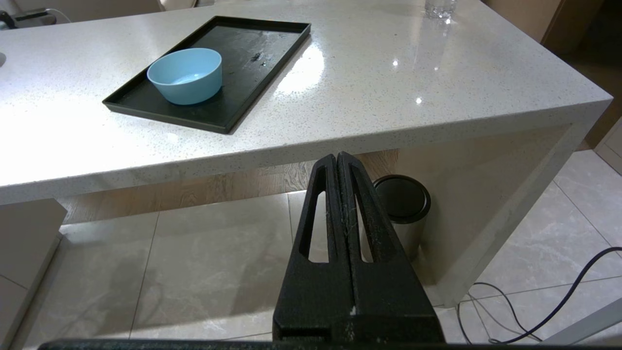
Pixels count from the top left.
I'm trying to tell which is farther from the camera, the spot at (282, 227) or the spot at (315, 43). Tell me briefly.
Looks like the spot at (282, 227).
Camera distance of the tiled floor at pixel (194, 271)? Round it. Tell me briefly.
It's roughly 1.24 m from the lens.
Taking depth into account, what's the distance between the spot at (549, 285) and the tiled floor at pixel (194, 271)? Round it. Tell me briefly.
1.32 m or so.
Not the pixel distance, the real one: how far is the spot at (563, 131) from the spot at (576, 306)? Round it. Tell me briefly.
Somewhere around 0.88 m.
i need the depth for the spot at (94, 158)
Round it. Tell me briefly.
The camera is 0.45 m from the spot at (94, 158).
